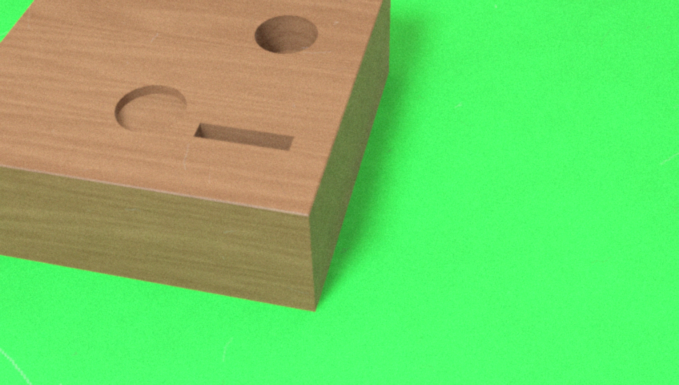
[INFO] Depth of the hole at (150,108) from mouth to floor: 5 mm
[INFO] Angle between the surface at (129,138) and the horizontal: 0°
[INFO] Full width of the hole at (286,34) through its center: 27 mm
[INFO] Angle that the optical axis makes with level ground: 47°
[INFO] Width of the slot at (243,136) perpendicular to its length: 8 mm
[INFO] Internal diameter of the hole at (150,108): 28 mm
